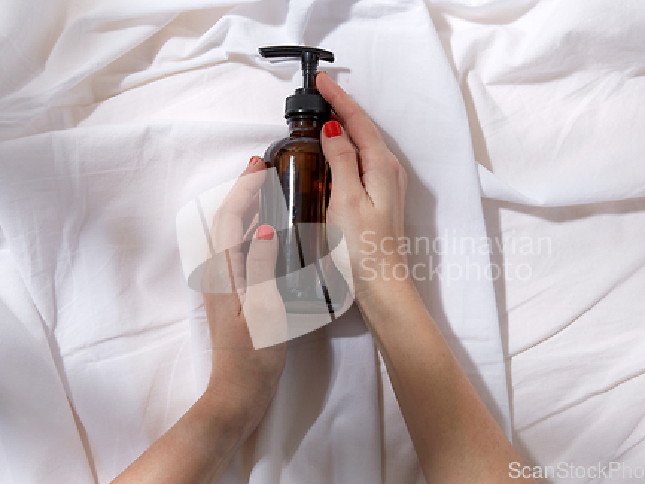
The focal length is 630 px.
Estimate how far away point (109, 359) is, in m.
0.49
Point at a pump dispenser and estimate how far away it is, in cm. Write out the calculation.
Location: (301, 195)
Endpoints: (295, 46), (307, 311)
Span in the image = √((307 − 295)² + (311 − 46)²) = 265 px
True span ≈ 19.4 cm
Distance = focal length × true span / span in the image = 630 × 19.4 / 265 = 46.1 cm
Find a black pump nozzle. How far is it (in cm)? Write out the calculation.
Location: (309, 79)
Endpoints: (292, 45), (315, 115)
Span in the image = √((315 − 292)² + (115 − 45)²) = 74 px
True span ≈ 5.4 cm
Distance = focal length × true span / span in the image = 630 × 5.4 / 74 = 46.0 cm
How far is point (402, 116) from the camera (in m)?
0.51
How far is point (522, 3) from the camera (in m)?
0.53
